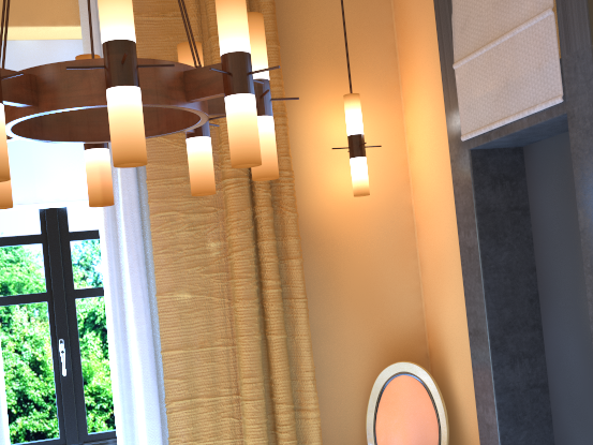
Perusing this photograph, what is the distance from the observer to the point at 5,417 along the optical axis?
451 centimetres

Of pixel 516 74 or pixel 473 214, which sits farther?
pixel 473 214

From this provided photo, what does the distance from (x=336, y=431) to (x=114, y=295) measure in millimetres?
1374

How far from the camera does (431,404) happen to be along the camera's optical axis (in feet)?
16.0

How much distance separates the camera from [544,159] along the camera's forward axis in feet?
14.4

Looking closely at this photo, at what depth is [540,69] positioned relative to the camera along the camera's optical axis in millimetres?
3787

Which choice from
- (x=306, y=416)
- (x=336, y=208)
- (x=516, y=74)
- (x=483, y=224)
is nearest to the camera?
(x=516, y=74)

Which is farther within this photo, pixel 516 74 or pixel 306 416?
pixel 306 416

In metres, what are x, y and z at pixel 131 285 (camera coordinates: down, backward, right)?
(0.31, -4.64, -0.80)

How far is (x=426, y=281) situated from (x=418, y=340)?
330 mm

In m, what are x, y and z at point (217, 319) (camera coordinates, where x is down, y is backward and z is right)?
(0.48, -4.76, -0.39)

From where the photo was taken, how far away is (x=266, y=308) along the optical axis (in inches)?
188

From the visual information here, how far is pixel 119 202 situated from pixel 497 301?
189 cm

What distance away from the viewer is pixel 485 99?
4.26 meters

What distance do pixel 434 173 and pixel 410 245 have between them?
0.48m

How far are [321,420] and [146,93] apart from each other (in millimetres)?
2755

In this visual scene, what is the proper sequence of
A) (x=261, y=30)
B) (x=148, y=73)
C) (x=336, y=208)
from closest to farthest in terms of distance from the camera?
(x=148, y=73), (x=261, y=30), (x=336, y=208)

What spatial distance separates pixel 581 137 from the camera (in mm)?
3568

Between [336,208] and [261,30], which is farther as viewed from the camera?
[336,208]

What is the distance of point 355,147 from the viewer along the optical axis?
4932 mm

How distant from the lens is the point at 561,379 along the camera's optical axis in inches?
172

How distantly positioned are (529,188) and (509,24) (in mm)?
877

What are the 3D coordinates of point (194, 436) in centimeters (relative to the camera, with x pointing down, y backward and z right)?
(105, -467, -50)
